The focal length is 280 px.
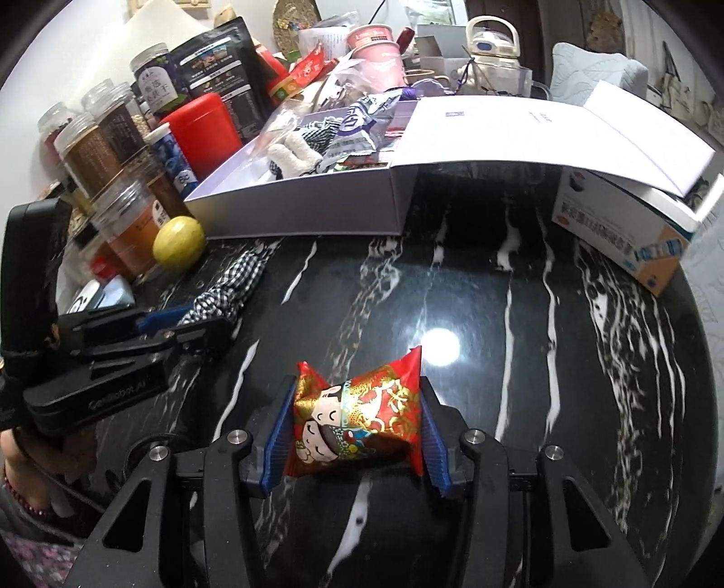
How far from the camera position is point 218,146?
0.286m

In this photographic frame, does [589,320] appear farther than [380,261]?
No

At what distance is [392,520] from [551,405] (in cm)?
9.8

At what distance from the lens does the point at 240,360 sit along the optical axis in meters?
0.174

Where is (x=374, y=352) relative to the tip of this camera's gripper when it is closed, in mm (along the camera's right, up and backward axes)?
(9, 12, -27)

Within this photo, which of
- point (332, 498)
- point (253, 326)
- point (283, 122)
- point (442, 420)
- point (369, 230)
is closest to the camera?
point (442, 420)

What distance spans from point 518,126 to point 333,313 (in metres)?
0.208

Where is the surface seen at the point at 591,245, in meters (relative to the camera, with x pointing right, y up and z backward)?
(0.188, 0.051, -0.160)

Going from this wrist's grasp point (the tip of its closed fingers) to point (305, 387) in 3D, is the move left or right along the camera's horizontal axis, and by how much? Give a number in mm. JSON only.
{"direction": "left", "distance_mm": 22}

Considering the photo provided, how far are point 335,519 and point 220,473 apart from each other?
0.079 meters

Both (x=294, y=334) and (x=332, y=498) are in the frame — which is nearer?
(x=332, y=498)

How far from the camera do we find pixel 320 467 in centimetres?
10.2

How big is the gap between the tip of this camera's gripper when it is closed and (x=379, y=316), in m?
0.053

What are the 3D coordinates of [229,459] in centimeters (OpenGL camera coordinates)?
(-3.5, -4.2, -6.4)

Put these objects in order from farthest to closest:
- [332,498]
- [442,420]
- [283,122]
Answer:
1. [283,122]
2. [332,498]
3. [442,420]

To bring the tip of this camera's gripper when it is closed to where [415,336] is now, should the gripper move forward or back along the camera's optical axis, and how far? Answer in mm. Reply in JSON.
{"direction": "forward", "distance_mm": 27}

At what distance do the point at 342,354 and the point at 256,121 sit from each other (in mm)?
405

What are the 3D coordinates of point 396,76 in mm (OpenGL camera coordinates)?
(63, 366, -323)

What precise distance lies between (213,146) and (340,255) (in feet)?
0.825

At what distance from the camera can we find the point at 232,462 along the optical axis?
2.47 inches

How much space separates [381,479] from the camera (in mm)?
114

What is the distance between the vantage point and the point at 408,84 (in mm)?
380

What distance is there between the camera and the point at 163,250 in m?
0.219

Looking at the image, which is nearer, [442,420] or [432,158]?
[442,420]

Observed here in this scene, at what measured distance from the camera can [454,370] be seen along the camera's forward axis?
13.9 centimetres

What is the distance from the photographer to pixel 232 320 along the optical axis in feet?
0.601

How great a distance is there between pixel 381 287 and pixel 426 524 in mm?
143
